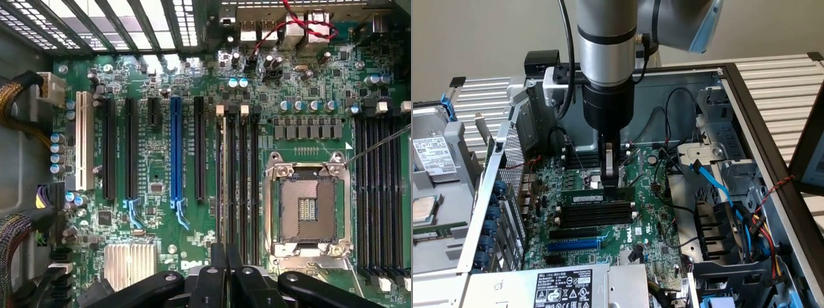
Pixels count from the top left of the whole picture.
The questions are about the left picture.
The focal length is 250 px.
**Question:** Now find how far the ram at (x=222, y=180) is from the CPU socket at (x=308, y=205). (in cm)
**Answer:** I'd say 8.0cm.

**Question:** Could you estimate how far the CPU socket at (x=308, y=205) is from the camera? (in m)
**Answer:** The depth is 0.226m.

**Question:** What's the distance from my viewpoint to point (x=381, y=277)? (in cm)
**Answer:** Point (x=381, y=277) sits about 21.1cm away.

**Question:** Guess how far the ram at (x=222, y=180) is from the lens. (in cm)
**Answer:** About 22.7cm from the camera.

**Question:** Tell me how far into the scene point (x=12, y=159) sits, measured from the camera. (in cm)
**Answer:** The camera is 19.6cm from point (x=12, y=159).

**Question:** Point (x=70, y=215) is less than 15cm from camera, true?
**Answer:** No

